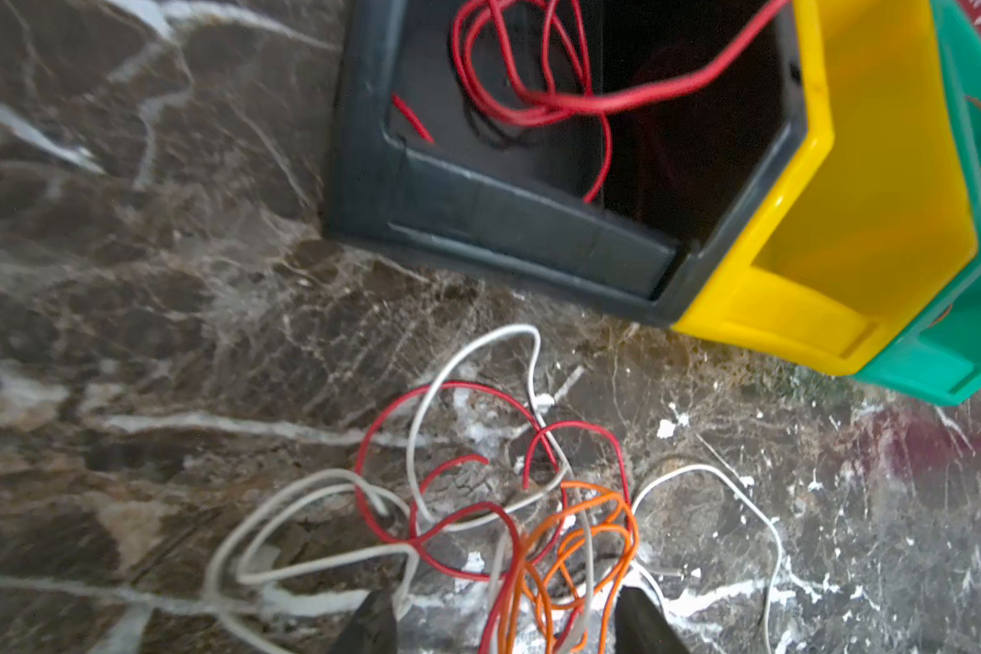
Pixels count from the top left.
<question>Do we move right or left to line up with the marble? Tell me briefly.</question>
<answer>The marble? left.</answer>
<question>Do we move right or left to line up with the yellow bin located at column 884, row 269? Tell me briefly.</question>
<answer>The yellow bin? right.</answer>
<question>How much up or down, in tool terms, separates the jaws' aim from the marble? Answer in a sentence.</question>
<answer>It's 43 mm up.</answer>
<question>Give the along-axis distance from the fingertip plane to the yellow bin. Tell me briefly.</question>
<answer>Roughly 131 mm ahead of the tips.</answer>
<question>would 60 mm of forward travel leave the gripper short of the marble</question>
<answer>no</answer>
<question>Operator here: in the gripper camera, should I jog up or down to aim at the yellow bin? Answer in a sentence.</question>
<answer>Move the hand up.</answer>
